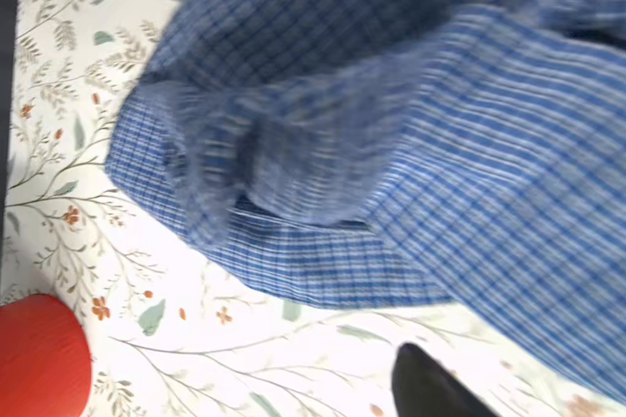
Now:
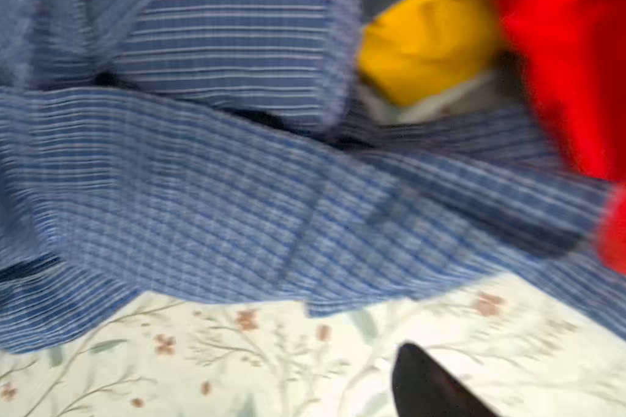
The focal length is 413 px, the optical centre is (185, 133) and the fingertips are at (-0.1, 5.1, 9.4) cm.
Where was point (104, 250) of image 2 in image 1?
[445, 249]
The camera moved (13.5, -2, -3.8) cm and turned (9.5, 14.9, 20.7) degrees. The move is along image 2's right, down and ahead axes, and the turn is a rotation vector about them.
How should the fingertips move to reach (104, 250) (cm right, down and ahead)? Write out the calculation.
Match in image 1: (445, 249)
Lens distortion: small
Without the rotation = (445, 249) rotated by (-9.5, -14.9, -20.7) degrees = (355, 231)
Parallax in x = 355 - 104 = 251 px
Pixels from centre = 355 - 185 = 170 px
Depth = (focal length × move right - pixels from centre × move ahead) / parallax = (413 × 13.5 - 170 × (-3.8)) / 251 = (5575.5 - (-646)) / 251 = 6221.5 / 251 = 24.8 cm
Right of the camera ≈ -4.9 cm
Down from the camera ≈ 6.6 cm
Offset = (right, down, depth) - fingertips = (-4.9, 6.6, 24.8) - (-0.1, 5.1, 9.4) = (-4.8, 1.5, 15.4) cm
Would the fingertips close on that exact spot? no
